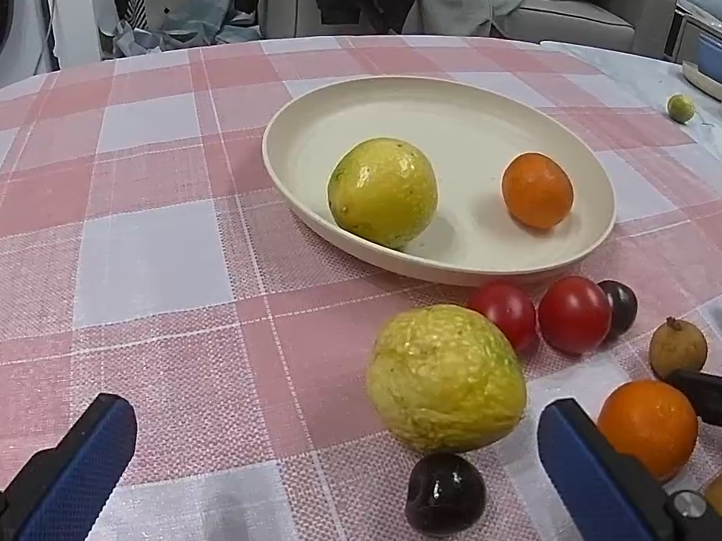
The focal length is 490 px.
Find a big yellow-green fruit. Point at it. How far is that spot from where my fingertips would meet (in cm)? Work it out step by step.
Where the fingertips would meet: at (336, 386), depth: about 13.1 cm
Big yellow-green fruit: at (443, 374), depth: about 12.8 cm
Forward = object depth - fingertip depth = 12.8 - 13.1 = -0.3 cm
Right of the fingertips: about 2.9 cm
Down from the fingertips: about -0.3 cm
Total distance = sqrt(forward^2 + right^2 + down^2) = sqrt((-0.3)^2 + 2.9^2 + (-0.3)^2) = 2.9 cm
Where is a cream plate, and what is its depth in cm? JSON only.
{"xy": [469, 129], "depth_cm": 31.2}
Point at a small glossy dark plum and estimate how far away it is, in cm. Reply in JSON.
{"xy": [447, 487], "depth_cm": 12.5}
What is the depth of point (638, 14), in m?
1.266
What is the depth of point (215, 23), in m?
1.495
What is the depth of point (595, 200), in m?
0.241
